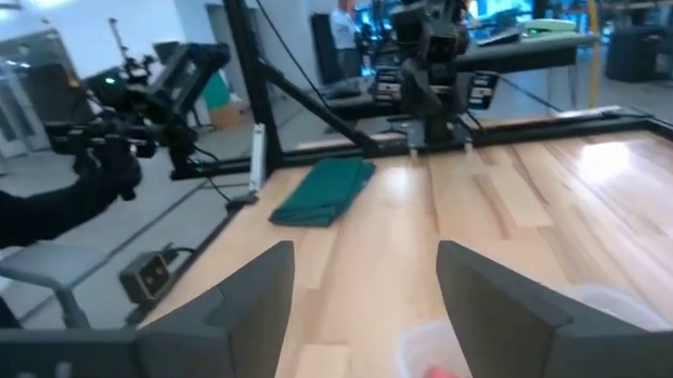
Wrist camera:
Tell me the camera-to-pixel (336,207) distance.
The camera is 52.2 cm from pixel (336,207).
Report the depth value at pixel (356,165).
68.0 cm from the camera.
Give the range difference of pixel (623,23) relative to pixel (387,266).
It's 367.7 cm deeper.
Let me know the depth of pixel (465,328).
I'd say 8.8 cm.
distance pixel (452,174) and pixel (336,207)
Straight line: 22.1 cm.
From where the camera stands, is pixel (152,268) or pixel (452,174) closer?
Pixel (152,268), by the look of it.
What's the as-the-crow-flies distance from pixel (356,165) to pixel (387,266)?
~30.9 cm
